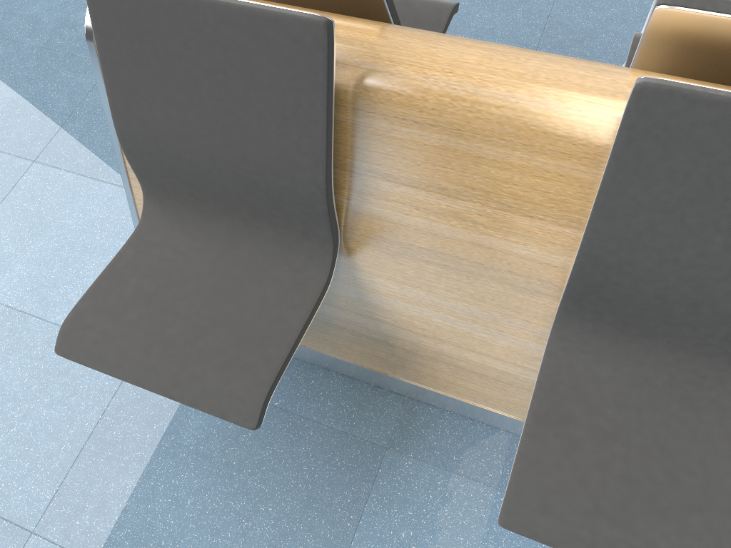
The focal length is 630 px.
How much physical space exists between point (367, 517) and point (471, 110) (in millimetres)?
956

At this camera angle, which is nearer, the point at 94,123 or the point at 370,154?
the point at 370,154

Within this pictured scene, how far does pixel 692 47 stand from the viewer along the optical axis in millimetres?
1049

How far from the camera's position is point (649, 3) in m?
2.25

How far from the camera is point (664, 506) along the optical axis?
1.06 meters

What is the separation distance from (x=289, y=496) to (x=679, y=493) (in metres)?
0.86

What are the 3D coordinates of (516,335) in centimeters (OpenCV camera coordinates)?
(32, 13, 135)

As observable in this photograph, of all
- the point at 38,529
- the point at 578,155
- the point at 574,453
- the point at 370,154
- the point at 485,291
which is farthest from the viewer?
the point at 38,529

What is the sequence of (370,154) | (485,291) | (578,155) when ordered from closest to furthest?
(578,155)
(370,154)
(485,291)

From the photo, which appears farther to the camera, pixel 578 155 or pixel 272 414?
pixel 272 414

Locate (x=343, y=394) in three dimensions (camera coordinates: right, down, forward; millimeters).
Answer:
(-58, 311, 1639)

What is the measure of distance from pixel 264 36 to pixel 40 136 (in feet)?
4.93

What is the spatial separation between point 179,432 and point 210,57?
0.96 meters

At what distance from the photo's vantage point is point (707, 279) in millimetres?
1019

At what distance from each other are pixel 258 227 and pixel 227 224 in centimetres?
8

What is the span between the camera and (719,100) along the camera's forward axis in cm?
86

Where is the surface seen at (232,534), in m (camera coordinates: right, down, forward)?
(-0.31, 0.62, 1.49)

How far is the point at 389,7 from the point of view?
125 cm

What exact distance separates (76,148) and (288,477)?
1.38 metres

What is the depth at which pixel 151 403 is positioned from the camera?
5.50ft

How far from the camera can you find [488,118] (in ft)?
3.53

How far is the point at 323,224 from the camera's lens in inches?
51.2

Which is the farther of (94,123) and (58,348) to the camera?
(94,123)
